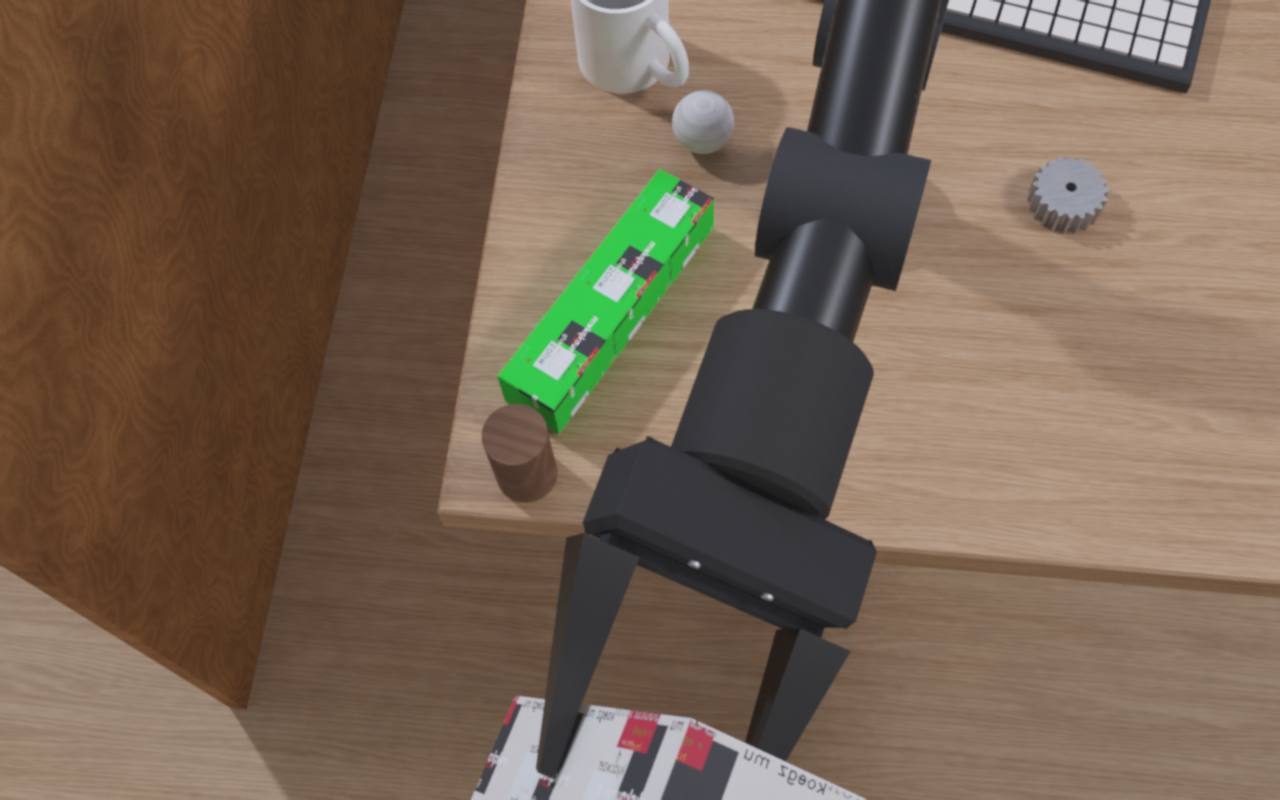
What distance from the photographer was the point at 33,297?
0.991m

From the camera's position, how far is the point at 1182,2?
93.8cm

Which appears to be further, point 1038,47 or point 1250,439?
point 1038,47

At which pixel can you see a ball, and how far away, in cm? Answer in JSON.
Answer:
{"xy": [703, 122], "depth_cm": 88.4}

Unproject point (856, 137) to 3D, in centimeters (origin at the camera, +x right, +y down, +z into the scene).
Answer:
(9.4, -11.4, 56.6)

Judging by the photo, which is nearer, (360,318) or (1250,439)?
(1250,439)

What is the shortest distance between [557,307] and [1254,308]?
45.4 centimetres

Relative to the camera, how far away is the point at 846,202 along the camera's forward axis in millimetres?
557

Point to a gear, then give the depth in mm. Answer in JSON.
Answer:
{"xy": [1067, 195], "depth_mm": 871}

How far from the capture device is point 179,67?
1208 mm

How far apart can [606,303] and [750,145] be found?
0.589ft

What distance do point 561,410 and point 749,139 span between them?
9.99 inches

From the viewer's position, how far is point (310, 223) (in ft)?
5.247

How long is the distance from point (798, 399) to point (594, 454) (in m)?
0.323

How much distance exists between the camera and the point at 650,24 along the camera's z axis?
87.8 cm

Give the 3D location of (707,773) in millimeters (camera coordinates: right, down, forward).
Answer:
(21, 117, 410)

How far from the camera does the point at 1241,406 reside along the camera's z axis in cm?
82.5

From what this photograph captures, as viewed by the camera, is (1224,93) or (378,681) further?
(378,681)

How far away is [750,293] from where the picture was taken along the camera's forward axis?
87.2 cm
